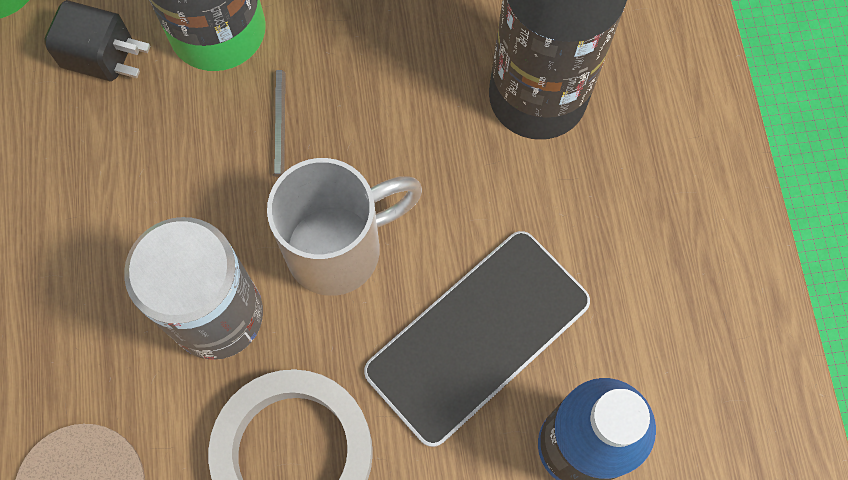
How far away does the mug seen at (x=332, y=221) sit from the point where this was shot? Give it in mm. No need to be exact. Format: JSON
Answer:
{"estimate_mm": 725}
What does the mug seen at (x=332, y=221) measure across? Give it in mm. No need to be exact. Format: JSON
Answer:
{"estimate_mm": 80}
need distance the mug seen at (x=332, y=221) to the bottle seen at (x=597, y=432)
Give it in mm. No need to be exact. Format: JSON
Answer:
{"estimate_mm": 270}
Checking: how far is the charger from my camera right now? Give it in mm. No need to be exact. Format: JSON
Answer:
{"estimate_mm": 723}
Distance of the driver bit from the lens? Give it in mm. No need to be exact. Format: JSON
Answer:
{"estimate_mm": 744}
